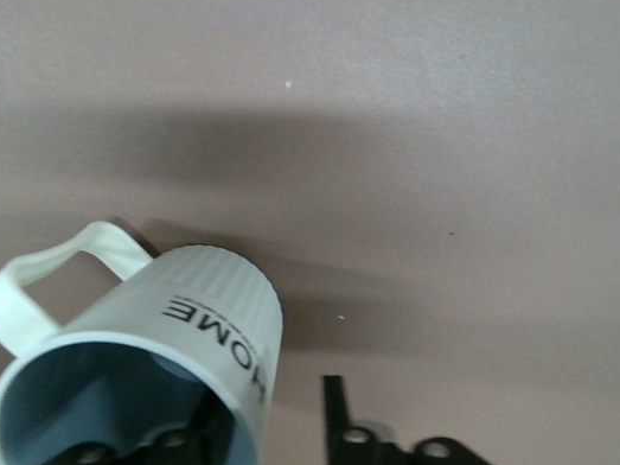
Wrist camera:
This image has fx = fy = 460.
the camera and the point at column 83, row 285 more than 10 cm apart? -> yes
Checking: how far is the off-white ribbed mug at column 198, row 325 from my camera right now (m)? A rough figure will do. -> 0.15 m
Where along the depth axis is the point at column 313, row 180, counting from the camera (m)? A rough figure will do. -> 0.21 m
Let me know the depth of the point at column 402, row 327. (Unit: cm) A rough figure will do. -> 23 cm
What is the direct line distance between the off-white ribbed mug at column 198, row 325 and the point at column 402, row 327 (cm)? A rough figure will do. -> 11 cm
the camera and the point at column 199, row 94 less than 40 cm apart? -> yes
